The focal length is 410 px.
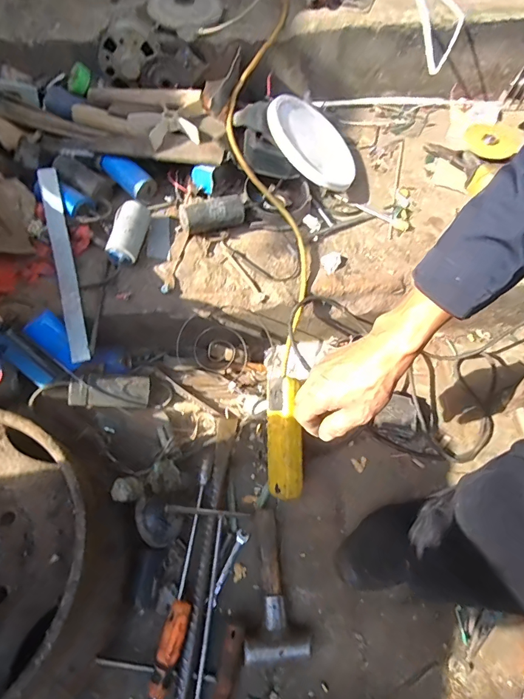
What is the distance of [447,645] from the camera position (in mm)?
593

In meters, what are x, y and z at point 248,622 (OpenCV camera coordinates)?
(-0.020, 0.390, 0.578)

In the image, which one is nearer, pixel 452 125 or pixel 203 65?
pixel 203 65

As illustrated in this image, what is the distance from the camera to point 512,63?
3.062 ft

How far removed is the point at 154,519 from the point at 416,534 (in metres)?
0.365

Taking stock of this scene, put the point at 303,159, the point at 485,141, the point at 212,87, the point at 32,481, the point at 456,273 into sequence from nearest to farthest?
the point at 456,273, the point at 32,481, the point at 303,159, the point at 485,141, the point at 212,87

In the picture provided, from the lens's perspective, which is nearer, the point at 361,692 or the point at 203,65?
the point at 361,692

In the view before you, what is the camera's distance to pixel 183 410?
2.422ft

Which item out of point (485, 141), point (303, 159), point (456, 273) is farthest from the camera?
point (485, 141)

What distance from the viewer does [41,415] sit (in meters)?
0.636

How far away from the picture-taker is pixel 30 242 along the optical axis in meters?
0.680

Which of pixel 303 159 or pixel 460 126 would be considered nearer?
pixel 303 159

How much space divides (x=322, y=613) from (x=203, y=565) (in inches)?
7.59

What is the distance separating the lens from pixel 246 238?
28.96 inches

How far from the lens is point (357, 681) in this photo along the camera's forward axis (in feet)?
1.884

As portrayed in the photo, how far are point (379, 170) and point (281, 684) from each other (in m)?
0.924

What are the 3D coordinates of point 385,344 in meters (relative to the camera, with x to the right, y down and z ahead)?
(0.121, -0.005, 0.396)

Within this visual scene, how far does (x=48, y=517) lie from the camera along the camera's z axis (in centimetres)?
54.0

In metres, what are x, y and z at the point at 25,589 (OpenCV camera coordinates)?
(-0.293, 0.298, 0.501)

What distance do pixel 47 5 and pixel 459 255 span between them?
3.181 ft

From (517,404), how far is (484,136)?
51.0 centimetres

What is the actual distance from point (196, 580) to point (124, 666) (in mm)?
136

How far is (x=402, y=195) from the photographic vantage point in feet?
2.697
